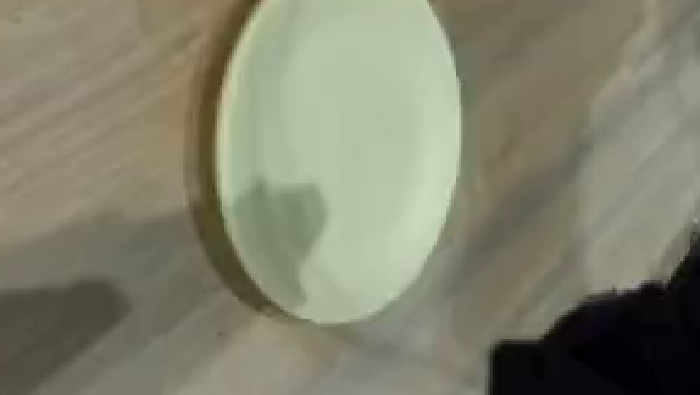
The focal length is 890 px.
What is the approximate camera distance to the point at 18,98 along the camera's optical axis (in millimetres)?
208

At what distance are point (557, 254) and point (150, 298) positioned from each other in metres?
0.23

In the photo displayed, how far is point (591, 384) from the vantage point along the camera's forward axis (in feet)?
0.51

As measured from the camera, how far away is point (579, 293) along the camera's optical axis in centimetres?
44.4

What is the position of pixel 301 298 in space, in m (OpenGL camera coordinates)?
(-0.015, -0.032, -0.279)

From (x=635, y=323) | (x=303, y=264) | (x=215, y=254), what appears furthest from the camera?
(x=303, y=264)

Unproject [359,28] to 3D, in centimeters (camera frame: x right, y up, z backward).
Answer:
(0.4, 5.4, -28.7)

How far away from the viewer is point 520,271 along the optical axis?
0.39 meters

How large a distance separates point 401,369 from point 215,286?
3.97 inches

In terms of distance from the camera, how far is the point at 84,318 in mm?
226

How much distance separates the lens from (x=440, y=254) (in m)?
0.34

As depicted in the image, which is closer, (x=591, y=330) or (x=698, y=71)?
(x=591, y=330)

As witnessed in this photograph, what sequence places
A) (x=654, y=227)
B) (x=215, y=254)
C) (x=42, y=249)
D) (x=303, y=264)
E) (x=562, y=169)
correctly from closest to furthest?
(x=42, y=249) → (x=215, y=254) → (x=303, y=264) → (x=562, y=169) → (x=654, y=227)

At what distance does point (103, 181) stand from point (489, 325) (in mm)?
201

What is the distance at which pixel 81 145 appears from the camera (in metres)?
0.22

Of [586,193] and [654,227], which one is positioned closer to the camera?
[586,193]

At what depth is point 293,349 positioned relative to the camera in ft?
0.93

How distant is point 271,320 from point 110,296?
0.06 meters

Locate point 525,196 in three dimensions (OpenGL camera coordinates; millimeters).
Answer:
(78, 1, -389)

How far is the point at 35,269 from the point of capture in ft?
0.70

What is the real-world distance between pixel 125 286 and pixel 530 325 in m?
0.23

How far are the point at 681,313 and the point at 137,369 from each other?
0.14m

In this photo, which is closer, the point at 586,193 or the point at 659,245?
the point at 586,193
